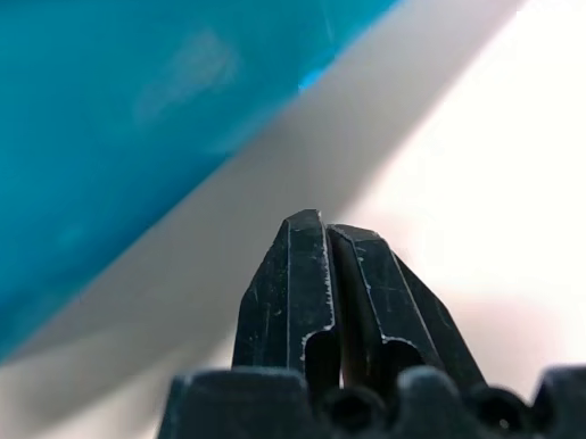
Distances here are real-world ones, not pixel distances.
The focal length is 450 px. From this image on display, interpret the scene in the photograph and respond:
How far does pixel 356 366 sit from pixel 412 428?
0.016 metres

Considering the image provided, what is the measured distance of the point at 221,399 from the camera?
55 mm

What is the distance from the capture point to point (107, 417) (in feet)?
0.336

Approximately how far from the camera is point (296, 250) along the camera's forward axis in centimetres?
7.9

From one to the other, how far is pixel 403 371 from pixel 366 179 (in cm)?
8.2

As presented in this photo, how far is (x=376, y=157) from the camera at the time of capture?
5.59 inches

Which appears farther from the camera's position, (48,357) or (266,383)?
(48,357)

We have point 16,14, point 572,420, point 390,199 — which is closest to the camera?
point 572,420

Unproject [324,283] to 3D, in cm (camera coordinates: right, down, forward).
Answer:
(0.5, 1.0, 7.1)

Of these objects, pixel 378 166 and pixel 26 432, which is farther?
pixel 378 166

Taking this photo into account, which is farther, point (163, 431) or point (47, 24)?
point (47, 24)

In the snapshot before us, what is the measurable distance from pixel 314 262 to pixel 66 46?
6.4 centimetres

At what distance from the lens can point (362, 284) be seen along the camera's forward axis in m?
0.072

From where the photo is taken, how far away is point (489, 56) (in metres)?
0.169

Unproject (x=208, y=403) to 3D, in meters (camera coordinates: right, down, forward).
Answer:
(-0.010, 0.022, 0.055)

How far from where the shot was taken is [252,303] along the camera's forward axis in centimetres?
7.0

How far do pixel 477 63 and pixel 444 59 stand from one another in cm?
1.4

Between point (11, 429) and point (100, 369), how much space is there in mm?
21

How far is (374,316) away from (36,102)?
76 millimetres

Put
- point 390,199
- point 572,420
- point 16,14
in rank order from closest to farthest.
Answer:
point 572,420 < point 16,14 < point 390,199

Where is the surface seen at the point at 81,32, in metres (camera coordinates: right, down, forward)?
(-0.041, -0.037, 0.086)

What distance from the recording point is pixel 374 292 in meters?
0.070

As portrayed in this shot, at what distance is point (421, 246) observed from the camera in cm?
13.5
